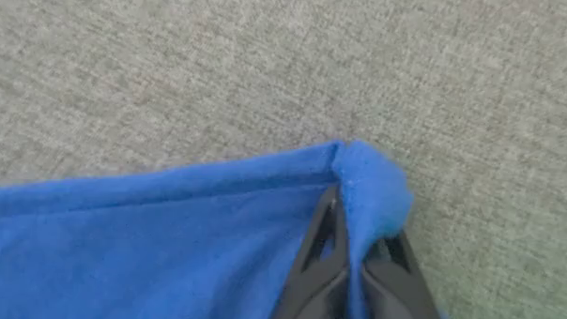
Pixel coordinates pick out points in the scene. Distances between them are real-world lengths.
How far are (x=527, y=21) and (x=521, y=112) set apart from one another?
24 millimetres

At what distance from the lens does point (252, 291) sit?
89 mm

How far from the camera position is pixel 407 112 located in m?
0.098

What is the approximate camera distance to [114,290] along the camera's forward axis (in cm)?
9.0

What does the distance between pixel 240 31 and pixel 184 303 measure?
0.190 ft

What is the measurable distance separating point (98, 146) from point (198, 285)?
36 millimetres

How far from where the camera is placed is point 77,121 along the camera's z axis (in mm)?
102

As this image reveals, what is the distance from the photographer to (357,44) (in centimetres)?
10.3

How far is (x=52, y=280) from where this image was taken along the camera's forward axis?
91 mm

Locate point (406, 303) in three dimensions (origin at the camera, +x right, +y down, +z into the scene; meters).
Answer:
(0.018, 0.022, 0.068)

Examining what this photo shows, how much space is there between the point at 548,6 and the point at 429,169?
5.3 centimetres

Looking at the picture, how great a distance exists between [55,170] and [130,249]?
0.077 feet

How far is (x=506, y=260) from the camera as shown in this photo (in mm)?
90

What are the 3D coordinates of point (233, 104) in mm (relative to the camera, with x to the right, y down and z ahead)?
(-10, -12, 101)

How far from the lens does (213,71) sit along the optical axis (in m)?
0.103

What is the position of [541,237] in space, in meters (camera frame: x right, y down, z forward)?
(0.054, 0.017, 0.090)

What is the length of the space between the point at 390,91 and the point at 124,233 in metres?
0.061

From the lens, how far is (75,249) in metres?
0.092
